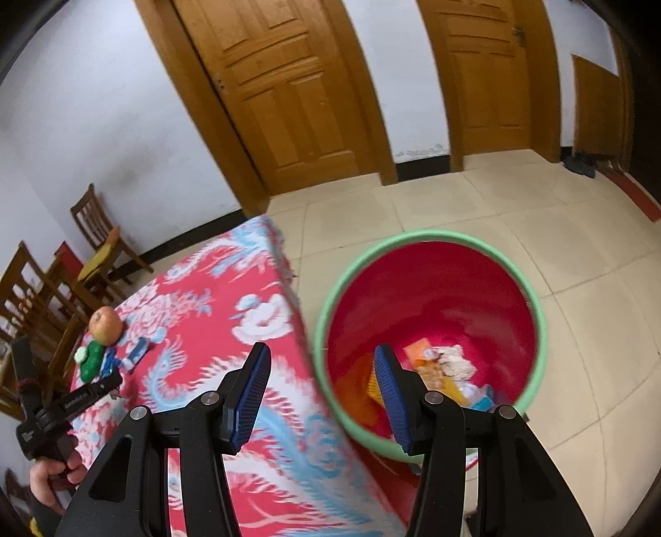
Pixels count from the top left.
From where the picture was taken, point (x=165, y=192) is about 140.8 centimeters away.
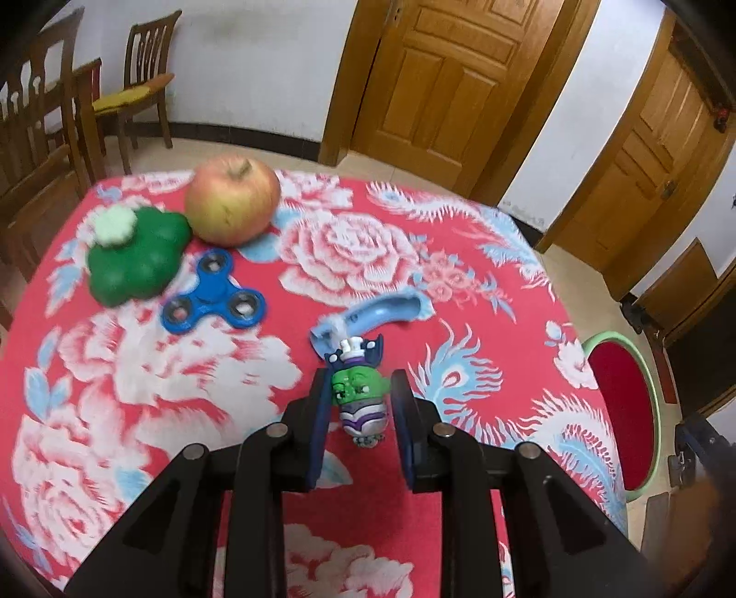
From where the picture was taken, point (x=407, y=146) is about 143.0 centimeters away.
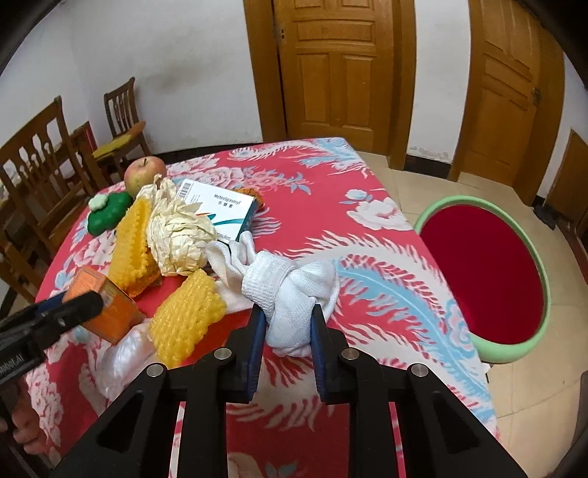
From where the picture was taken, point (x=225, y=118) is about 136.6 centimeters away.
